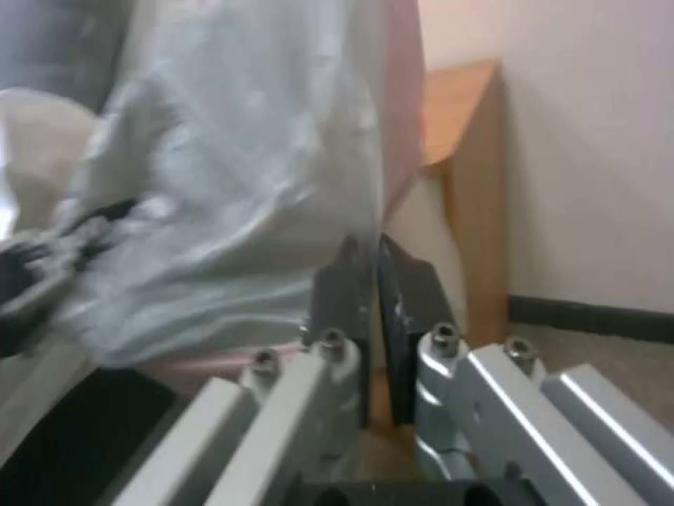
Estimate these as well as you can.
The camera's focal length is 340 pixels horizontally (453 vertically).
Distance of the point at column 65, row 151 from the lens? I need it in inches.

14.9 inches

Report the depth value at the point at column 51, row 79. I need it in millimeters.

501 millimeters

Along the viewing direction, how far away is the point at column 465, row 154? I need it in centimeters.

41.0 centimeters

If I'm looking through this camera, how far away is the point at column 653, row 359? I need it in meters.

0.630 meters

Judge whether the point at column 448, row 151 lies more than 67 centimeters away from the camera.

No

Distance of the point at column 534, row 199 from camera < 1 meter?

Yes

